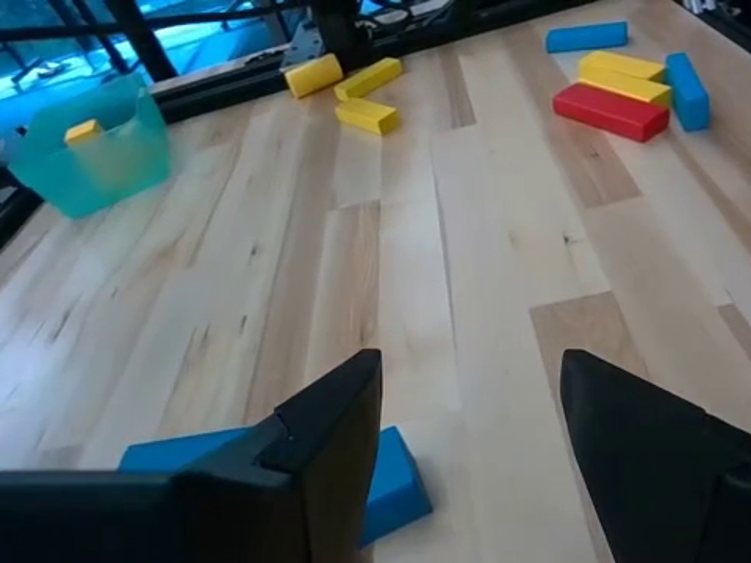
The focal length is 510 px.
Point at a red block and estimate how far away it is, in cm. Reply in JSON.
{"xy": [634, 118], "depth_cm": 36.2}
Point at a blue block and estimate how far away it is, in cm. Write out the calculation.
Position in the image: (600, 36)
Opposite edges: (547, 41), (626, 33)
Span in the image = √((626 - 547)² + (41 - 33)²) = 79 px
Physical span ≈ 7.4 cm
Depth = focal length · physical span / span in the image = 510 · 7.4 / 79 = 47.8 cm
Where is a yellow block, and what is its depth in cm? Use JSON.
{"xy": [363, 114], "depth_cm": 48.3}
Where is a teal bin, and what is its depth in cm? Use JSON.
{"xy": [85, 177], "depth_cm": 49.5}
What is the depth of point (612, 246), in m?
0.299
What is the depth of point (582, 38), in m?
0.491
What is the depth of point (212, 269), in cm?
38.9
